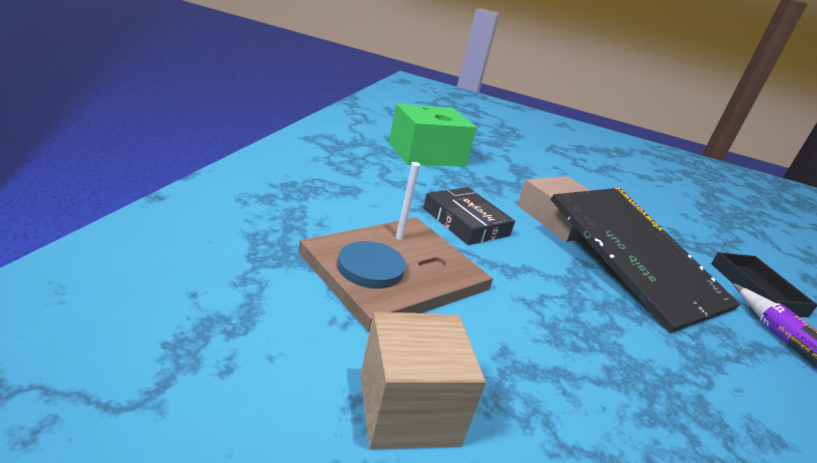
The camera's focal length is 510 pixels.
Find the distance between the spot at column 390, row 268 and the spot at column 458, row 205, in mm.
112
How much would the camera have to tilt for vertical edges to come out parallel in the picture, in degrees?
29
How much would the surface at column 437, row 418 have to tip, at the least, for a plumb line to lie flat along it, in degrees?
0
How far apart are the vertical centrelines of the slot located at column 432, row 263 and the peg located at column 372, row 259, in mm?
42
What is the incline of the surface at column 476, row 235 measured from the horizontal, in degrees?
89
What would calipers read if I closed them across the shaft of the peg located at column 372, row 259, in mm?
40
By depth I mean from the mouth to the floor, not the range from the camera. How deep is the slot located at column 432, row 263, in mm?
3
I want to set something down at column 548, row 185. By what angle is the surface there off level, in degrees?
0
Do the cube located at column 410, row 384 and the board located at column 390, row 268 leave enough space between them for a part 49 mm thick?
Nope.
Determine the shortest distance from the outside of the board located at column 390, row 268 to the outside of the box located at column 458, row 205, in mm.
24
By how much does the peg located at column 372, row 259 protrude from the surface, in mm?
6
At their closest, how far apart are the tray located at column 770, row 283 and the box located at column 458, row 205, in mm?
177
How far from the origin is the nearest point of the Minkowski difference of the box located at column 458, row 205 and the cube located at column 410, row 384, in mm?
136
